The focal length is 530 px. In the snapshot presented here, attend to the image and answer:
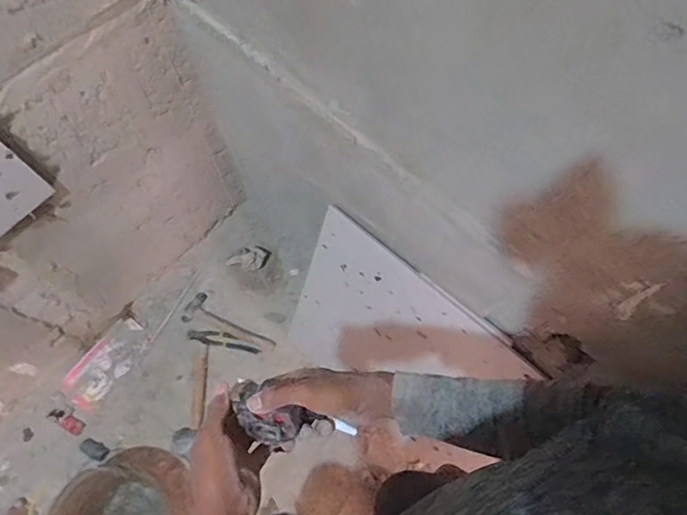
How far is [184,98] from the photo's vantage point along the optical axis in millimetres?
1134

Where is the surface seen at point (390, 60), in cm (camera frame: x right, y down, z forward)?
(5.5, -22.9, 61.5)

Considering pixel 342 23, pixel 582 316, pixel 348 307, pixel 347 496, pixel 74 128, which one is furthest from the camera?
pixel 347 496

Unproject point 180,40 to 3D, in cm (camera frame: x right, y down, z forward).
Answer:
(-31.1, -41.4, 100.6)

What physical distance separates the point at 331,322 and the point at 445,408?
847 millimetres

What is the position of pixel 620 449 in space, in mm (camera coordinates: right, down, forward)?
(147, 102, 280)

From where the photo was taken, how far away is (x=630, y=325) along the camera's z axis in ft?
2.152

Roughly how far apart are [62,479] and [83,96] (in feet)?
3.632

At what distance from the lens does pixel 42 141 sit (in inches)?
36.82

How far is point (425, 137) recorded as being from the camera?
0.673m

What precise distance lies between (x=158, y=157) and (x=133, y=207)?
154 mm

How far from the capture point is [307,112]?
0.859m

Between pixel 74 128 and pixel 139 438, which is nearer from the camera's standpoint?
pixel 74 128

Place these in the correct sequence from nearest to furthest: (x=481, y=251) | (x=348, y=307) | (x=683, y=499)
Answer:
(x=683, y=499)
(x=481, y=251)
(x=348, y=307)

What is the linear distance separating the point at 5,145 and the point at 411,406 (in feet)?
2.562

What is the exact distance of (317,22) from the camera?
662 mm

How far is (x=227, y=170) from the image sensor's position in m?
1.467

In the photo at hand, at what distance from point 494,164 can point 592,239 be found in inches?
5.43

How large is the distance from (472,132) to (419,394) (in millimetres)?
297

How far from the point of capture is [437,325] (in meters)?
1.075

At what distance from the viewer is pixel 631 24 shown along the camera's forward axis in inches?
15.00

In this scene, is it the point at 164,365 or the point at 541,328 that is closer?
the point at 541,328

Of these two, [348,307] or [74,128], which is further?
[348,307]
